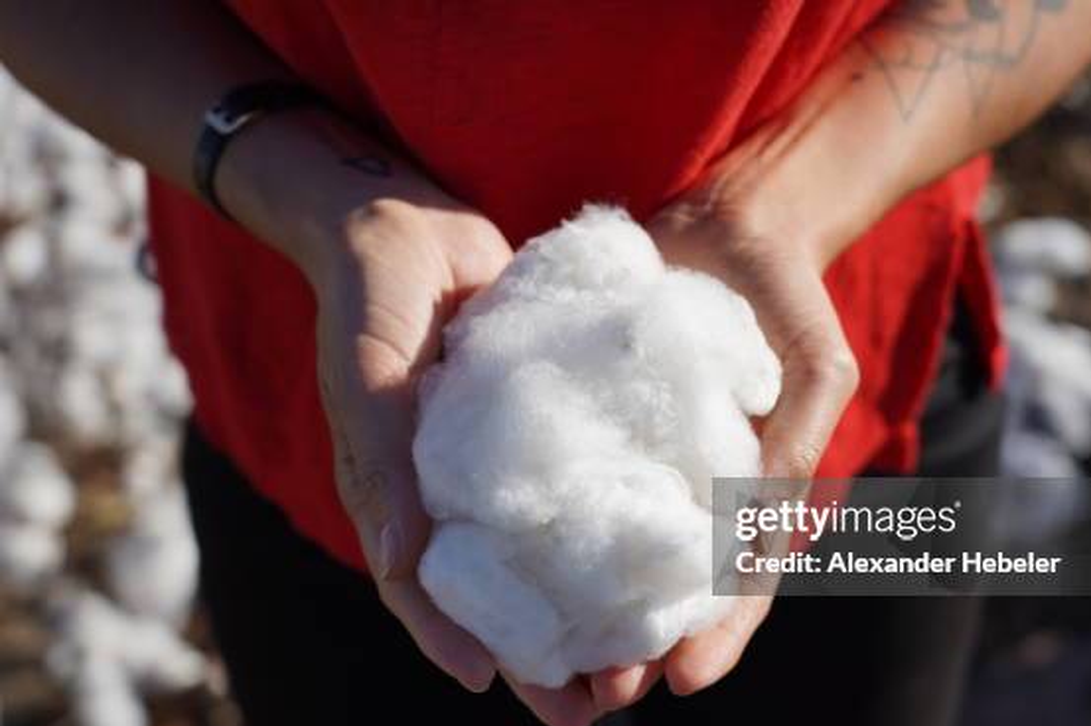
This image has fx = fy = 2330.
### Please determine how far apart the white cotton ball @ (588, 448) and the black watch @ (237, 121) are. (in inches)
6.5 inches

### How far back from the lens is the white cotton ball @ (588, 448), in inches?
29.0 inches

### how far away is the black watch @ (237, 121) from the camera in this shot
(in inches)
30.7 inches

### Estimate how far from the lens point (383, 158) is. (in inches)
30.7 inches

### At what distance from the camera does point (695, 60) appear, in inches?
28.9 inches

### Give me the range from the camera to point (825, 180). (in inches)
30.7 inches

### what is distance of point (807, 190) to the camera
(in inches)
30.6 inches

